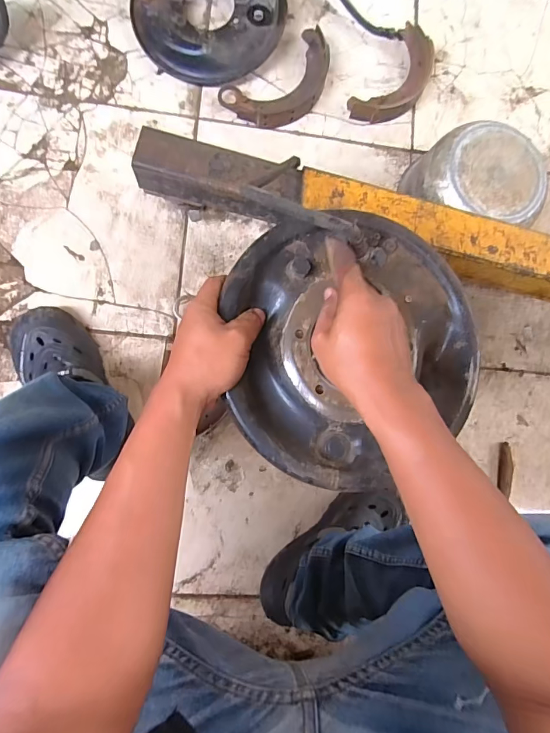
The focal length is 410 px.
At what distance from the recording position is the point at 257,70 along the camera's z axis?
2.442 ft

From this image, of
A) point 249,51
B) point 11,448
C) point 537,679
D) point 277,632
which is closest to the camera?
point 537,679

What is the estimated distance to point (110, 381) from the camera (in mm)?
665

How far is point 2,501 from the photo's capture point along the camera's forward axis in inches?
11.92

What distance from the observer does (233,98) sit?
2.375 ft

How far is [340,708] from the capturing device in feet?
1.073

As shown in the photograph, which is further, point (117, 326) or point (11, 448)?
point (117, 326)

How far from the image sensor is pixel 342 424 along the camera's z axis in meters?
0.399

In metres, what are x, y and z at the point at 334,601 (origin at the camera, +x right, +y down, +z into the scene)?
(0.075, 0.300, 0.524)

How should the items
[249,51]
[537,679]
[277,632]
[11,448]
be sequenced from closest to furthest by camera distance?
[537,679] → [11,448] → [277,632] → [249,51]

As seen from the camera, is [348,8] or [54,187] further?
[348,8]

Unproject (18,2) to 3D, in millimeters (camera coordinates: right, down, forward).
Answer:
(-439, -624, 704)

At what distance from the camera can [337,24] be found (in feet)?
2.537

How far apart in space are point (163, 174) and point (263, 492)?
499 mm

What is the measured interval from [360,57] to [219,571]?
3.117ft

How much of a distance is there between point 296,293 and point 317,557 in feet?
1.145

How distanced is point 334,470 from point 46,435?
0.290 metres

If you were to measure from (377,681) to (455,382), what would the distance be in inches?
10.80

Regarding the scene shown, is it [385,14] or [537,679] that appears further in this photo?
[385,14]

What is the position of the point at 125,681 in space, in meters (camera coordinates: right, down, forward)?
(-0.088, 0.185, 0.241)

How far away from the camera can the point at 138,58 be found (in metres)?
0.722

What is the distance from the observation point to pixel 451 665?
12.82 inches

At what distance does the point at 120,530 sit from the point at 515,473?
0.713 meters
